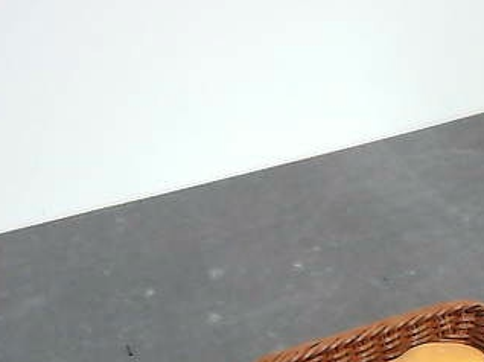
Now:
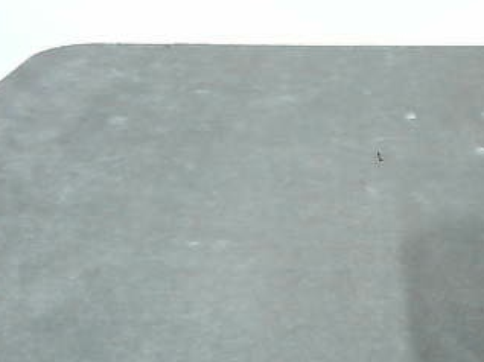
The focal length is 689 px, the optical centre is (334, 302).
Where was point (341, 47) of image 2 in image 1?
[74, 218]
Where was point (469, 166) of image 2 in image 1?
[205, 340]
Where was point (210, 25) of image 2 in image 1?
out of view
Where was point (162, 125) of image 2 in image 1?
out of view
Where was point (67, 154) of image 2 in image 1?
out of view
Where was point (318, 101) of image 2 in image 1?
[64, 296]
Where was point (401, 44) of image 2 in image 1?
[127, 200]
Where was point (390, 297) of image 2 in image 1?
out of view
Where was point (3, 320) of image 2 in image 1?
out of view
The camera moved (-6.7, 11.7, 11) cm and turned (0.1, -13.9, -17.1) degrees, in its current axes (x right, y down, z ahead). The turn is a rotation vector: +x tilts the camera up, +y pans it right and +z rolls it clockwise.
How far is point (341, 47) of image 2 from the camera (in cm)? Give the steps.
Same point in image 1: (74, 218)
Lens distortion: small
With the camera's turn undone = (74, 218) rotated by (-0.1, 13.9, 17.1) degrees = (283, 179)
Parallax in y = 179 - 47 = 132 px
Pixels from centre = 179 - 302 = -123 px
Depth = (focal length * move down - pixels from centre * move ahead) / parallax = (689 * 11.7 - (-123) * 11) / 132 = (8061.3 - (-1353)) / 132 = 9414.3 / 132 = 71.3 cm
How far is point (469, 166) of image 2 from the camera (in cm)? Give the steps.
Same point in image 1: (205, 340)
Lens distortion: small
With the camera's turn undone = (205, 340) rotated by (-0.1, 13.9, 17.1) degrees = (366, 326)
Parallax in y = 326 - 166 = 160 px
Pixels from centre = 326 - 302 = 24 px
Depth = (focal length * move down - pixels from centre * move ahead) / parallax = (689 * 11.7 - 24 * 11) / 160 = (8061.3 - 264) / 160 = 7797.3 / 160 = 48.7 cm
